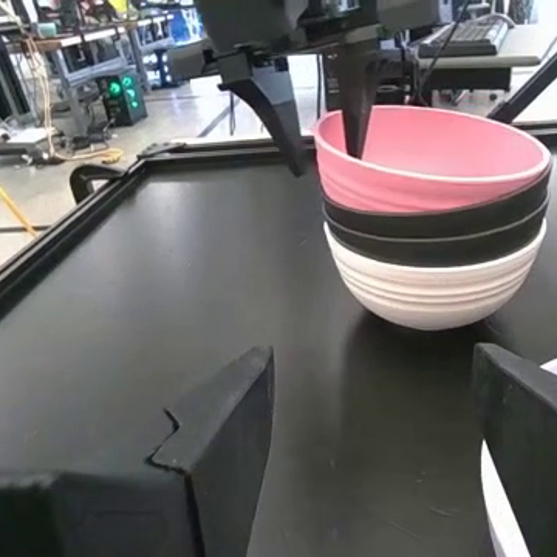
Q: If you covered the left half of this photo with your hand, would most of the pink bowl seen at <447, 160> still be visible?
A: yes
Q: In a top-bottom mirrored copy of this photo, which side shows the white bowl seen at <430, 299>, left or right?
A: right
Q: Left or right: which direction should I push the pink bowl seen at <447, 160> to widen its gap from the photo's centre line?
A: right
